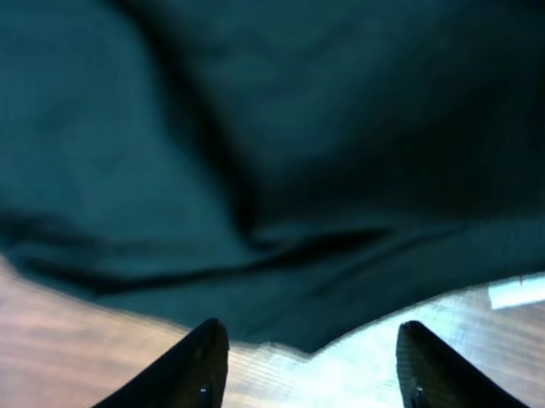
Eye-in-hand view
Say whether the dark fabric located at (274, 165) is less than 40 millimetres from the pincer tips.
no
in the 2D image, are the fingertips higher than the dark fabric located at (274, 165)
no
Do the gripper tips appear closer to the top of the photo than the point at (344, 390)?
yes
